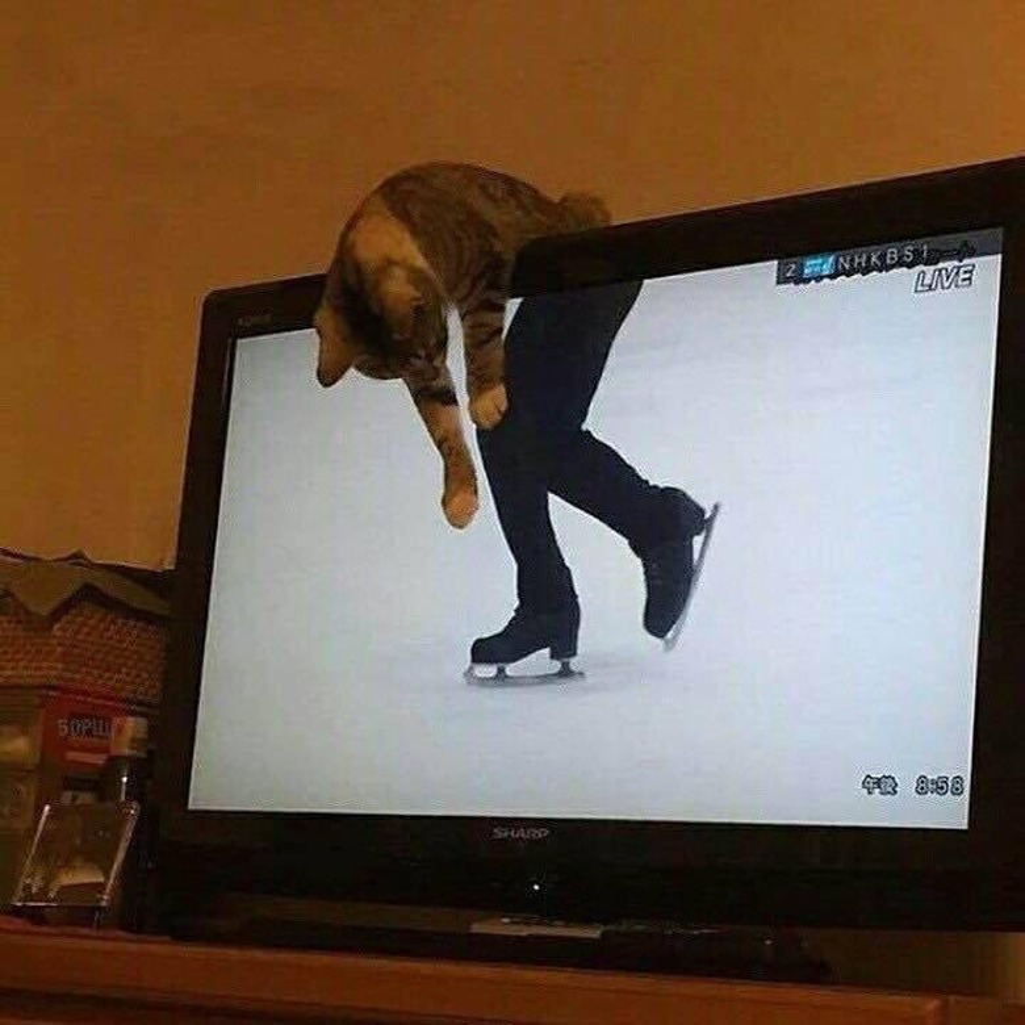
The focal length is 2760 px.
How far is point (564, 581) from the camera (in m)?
2.397
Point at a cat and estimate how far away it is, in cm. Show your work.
Pixel: (427, 280)
Endpoints: (448, 522), (467, 164)
Span in pixels = sqrt((467 - 448)^2 + (522 - 164)^2) = 359 px
Actual span ≈ 32.4 cm
Distance from the camera = focal length * actual span / span in pixels = 2760 * 32.4 / 359 = 249.1 cm
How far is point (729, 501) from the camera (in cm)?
232.1
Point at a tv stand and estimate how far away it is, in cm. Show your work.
Pixel: (514, 937)
Endpoints: (183, 921), (824, 963)
Span in pixels = sqrt((824 - 183)^2 + (963 - 921)^2) = 642 px
Actual span ≈ 51.8 cm
Distance from the camera = focal length * actual span / span in pixels = 2760 * 51.8 / 642 = 222.7 cm
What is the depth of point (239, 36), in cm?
319.5
